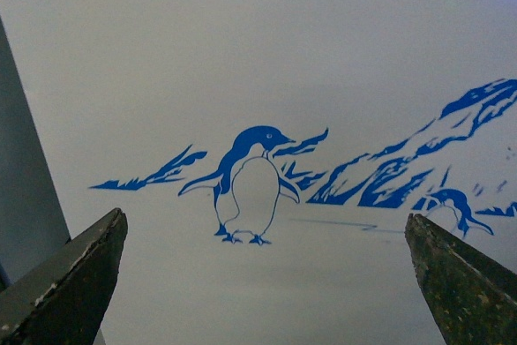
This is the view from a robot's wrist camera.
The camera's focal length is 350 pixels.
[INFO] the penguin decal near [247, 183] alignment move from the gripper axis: 2mm to the right / 95mm down
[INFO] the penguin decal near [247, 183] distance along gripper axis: 153mm
